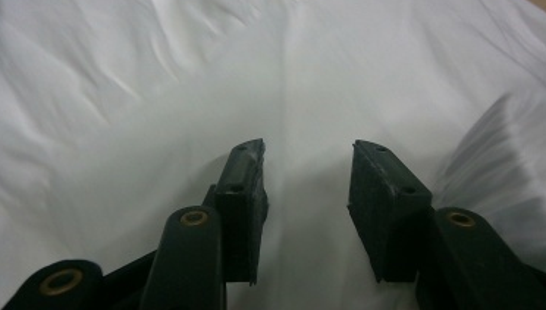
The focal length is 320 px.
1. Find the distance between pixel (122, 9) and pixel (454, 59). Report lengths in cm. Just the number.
22.2
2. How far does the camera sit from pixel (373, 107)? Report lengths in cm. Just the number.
19.0
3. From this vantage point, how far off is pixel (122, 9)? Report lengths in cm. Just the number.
19.7
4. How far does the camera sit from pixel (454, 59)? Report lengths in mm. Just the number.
220
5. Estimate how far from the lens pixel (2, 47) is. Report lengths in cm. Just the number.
17.2
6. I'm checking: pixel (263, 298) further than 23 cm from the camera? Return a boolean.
false
